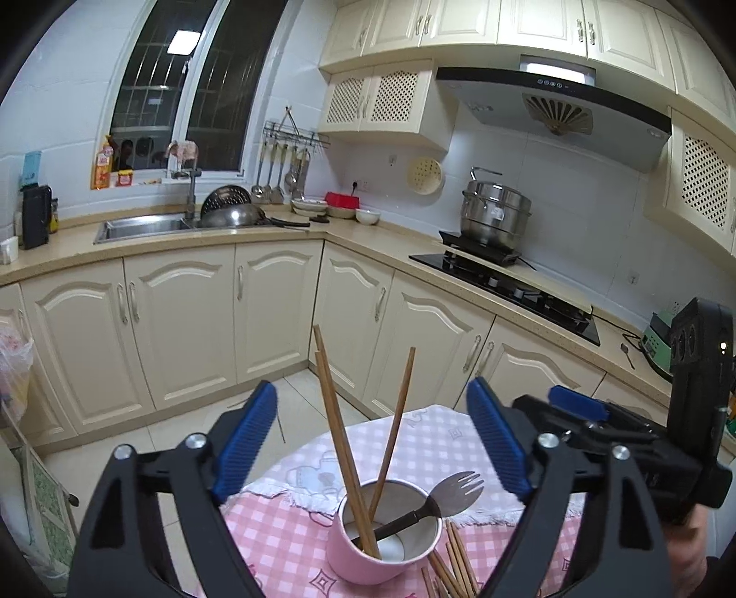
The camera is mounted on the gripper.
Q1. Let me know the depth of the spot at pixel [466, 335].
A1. Approx. 889mm

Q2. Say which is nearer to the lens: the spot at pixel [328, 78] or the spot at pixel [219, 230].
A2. The spot at pixel [219, 230]

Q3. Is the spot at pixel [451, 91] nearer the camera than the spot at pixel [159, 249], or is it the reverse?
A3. The spot at pixel [159, 249]

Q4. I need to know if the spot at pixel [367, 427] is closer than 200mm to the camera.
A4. No

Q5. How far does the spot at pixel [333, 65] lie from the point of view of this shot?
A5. Approx. 1211mm

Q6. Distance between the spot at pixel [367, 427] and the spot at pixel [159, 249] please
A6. Approx. 827mm

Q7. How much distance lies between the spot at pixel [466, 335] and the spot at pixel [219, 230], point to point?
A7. Approx. 942mm

